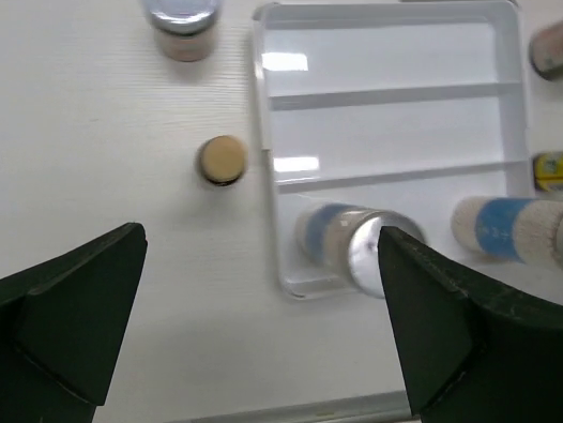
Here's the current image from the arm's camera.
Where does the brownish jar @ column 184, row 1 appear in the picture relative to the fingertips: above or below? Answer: Above
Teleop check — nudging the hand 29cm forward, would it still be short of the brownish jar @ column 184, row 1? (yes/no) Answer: No
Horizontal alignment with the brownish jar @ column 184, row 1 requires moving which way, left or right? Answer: Left
